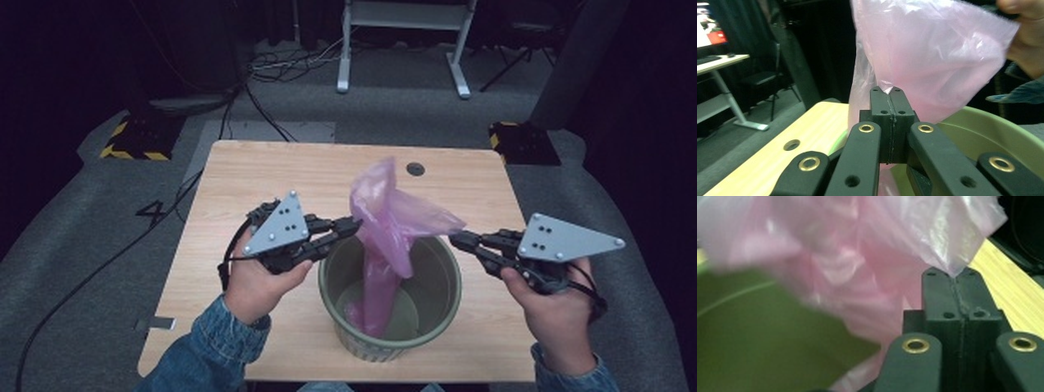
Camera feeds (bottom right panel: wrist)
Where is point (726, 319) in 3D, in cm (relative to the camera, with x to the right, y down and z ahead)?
(-10.3, 1.8, 25.4)

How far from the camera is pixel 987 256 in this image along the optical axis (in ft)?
2.125

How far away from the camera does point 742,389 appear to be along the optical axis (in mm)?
284

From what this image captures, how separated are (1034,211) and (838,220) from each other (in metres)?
1.651

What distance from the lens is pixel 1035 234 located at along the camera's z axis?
1.576 metres

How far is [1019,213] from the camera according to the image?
1.557m

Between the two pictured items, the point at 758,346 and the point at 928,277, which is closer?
the point at 928,277

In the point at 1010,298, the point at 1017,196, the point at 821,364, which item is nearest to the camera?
the point at 821,364

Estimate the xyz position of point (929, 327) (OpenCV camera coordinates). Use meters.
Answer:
(0.015, 0.008, 0.080)

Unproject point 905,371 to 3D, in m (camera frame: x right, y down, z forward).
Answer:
(0.007, 0.015, 0.064)

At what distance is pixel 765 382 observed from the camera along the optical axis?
29.7 centimetres

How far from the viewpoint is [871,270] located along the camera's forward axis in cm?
14.9

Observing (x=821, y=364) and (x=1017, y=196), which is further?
(x=1017, y=196)

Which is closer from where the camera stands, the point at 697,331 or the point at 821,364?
the point at 697,331

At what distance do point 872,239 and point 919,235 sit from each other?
27 millimetres

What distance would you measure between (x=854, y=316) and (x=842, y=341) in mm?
158

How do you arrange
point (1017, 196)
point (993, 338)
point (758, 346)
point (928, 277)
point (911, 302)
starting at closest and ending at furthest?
point (993, 338)
point (928, 277)
point (911, 302)
point (758, 346)
point (1017, 196)

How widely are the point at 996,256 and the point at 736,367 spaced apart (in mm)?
546

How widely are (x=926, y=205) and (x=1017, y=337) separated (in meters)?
0.066

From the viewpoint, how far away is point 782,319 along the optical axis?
0.283 metres

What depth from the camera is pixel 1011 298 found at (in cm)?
55.6

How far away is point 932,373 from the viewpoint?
6.2cm
